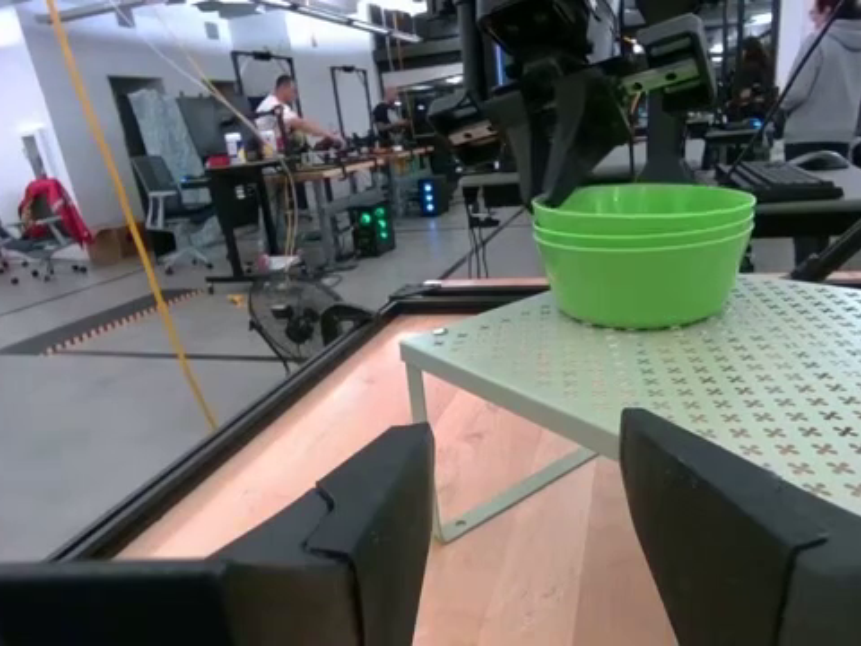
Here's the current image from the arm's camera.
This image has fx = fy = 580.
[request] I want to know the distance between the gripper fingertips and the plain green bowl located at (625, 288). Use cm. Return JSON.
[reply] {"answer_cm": 19}
